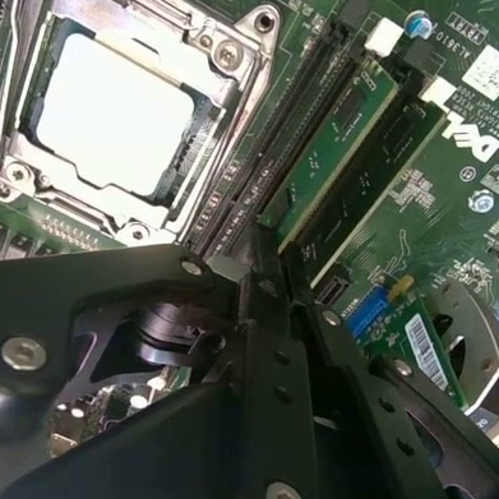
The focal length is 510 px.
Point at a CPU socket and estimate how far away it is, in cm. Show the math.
Position in the image: (135, 89)
Endpoints: (7, 86), (241, 133)
Apparent size = √((241 - 7)² + (133 - 86)²) = 239 px
Actual size ≈ 7.7 cm
Depth = focal length × actual size / apparent size = 510 × 7.7 / 239 = 16.4 cm
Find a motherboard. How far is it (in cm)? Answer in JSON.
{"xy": [430, 134], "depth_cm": 13.1}
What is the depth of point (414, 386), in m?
0.116
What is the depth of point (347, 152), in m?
0.144
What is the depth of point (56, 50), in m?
0.153
